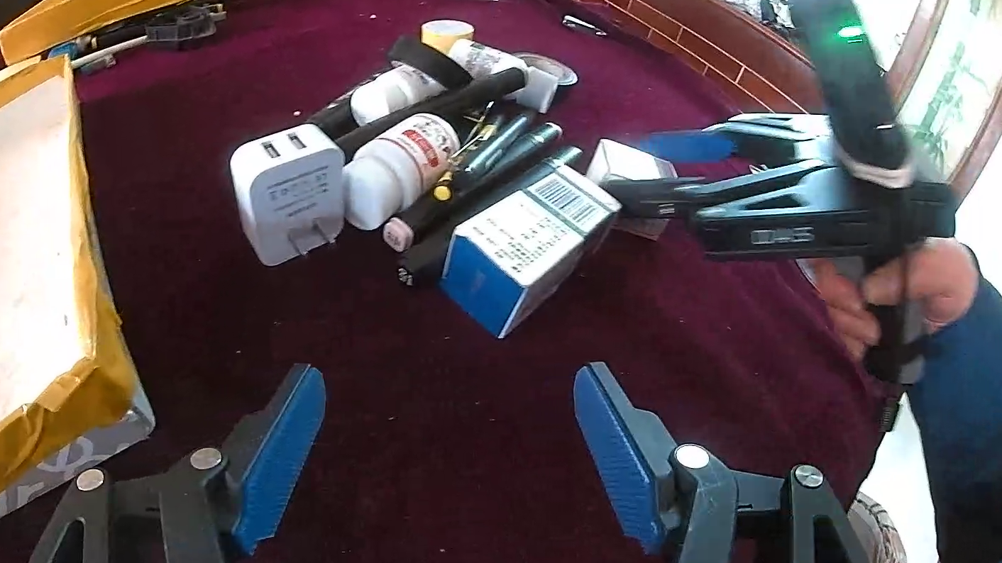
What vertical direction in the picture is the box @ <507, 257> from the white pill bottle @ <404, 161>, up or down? Down.
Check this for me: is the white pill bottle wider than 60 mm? No.
